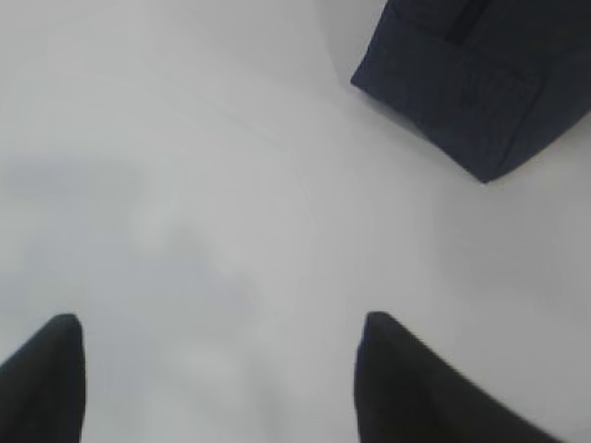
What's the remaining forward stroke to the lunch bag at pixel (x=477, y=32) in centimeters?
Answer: 26.2
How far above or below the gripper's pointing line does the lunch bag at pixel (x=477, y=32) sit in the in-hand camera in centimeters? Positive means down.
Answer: -3.2
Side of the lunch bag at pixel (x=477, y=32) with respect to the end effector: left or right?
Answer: right
